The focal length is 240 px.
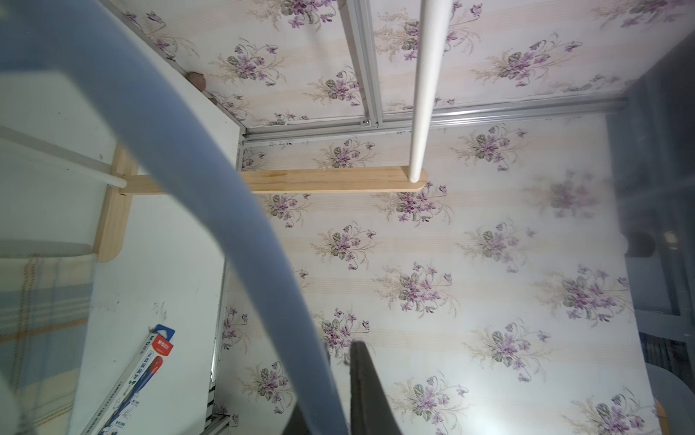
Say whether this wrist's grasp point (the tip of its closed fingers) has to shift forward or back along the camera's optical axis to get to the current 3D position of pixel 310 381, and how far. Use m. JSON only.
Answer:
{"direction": "back", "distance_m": 0.022}

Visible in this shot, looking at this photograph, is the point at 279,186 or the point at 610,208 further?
the point at 610,208

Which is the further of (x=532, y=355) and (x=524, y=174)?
(x=524, y=174)

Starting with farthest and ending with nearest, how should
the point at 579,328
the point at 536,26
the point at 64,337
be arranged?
the point at 579,328
the point at 536,26
the point at 64,337

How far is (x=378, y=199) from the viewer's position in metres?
0.673

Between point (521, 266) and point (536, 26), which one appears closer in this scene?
point (536, 26)

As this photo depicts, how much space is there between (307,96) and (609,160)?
74.2 cm

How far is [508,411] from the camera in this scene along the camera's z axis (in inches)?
20.79

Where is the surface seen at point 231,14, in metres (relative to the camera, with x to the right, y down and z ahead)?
(-0.197, -0.329, 0.427)

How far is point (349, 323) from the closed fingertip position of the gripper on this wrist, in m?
0.576

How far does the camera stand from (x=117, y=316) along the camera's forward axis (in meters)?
0.386

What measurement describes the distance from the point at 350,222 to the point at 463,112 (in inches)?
15.65

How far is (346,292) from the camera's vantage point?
64.6 centimetres

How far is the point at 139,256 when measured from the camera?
0.418 m

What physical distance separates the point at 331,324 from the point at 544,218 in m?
0.580

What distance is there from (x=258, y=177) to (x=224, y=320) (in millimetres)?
540

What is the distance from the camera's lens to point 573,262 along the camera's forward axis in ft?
1.826

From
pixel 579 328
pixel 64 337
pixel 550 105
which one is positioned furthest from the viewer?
pixel 550 105

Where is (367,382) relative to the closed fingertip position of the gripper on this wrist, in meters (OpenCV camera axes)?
(0.007, -0.004, -0.024)

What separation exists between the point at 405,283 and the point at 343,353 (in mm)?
228

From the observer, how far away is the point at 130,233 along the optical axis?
1.325ft

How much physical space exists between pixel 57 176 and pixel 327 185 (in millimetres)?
355

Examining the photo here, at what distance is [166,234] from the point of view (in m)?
0.467

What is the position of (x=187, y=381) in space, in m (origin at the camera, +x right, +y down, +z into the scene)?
(-0.327, 0.328, 0.511)

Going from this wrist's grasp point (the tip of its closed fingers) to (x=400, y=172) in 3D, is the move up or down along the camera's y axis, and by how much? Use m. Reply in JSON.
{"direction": "up", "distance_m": 0.098}

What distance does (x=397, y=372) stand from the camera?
0.587 metres

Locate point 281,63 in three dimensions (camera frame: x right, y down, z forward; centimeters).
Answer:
(-13.4, -30.6, 52.6)
